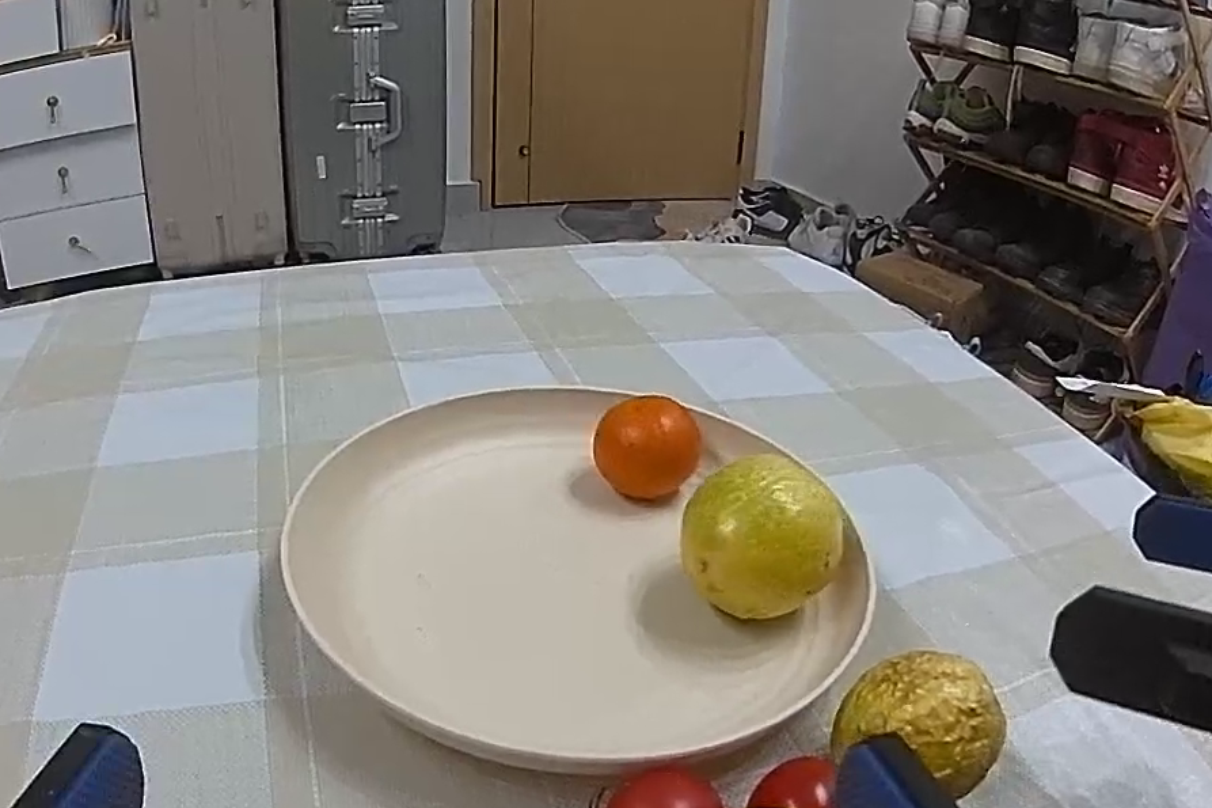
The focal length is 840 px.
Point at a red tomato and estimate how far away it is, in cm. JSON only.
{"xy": [798, 788], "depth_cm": 20.9}
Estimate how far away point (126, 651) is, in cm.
28.0
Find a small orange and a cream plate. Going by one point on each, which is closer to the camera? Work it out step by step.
Small orange: at (648, 444), depth ≈ 34.8 cm
Cream plate: at (520, 610), depth ≈ 30.8 cm
Compare the depths: 30.8 < 34.8
Closer to the camera: cream plate
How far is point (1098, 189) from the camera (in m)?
1.307
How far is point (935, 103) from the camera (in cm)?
171.0
